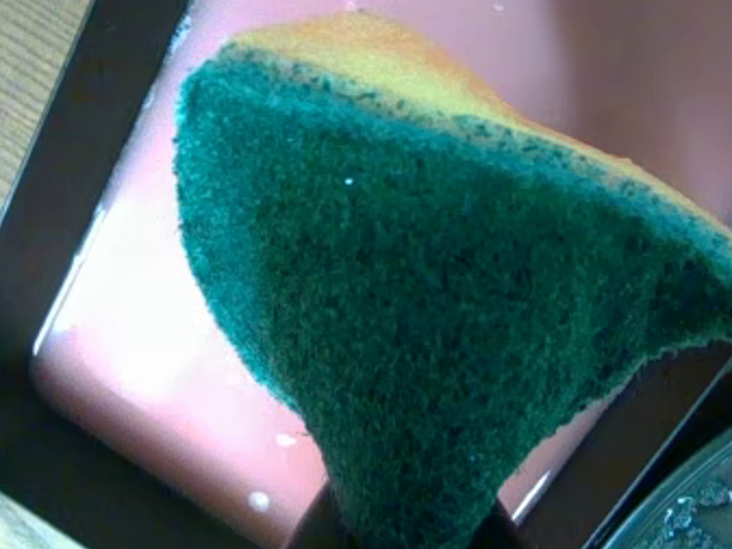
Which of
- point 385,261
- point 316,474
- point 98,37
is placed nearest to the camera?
point 385,261

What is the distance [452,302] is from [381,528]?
0.081 ft

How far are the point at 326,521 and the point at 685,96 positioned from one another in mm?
167

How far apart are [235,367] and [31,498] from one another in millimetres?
74

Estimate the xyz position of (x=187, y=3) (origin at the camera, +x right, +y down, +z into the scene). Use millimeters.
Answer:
(-54, -83, 214)

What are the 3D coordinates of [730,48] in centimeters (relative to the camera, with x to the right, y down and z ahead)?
(10.0, -6.2, 18.5)

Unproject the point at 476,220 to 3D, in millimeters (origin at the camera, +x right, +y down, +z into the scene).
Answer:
(11, -5, 68)

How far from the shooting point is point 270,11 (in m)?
0.212

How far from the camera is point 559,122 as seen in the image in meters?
0.200

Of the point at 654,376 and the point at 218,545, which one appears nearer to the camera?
the point at 654,376

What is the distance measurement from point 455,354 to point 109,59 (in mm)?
168

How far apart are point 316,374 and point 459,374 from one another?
1.5 cm

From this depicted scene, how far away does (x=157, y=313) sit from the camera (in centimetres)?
24.4

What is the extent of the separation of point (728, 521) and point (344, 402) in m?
0.193

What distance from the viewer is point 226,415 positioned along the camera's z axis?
248 millimetres

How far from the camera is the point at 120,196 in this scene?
0.237 meters

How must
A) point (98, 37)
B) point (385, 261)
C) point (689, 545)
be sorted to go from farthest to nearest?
point (689, 545)
point (98, 37)
point (385, 261)

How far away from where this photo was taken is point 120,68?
206 millimetres

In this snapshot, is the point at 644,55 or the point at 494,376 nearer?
the point at 494,376

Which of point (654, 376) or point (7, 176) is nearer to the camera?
point (654, 376)

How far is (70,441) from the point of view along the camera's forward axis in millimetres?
256

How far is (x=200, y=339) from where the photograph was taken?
0.243 m

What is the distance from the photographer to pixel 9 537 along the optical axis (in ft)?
0.943
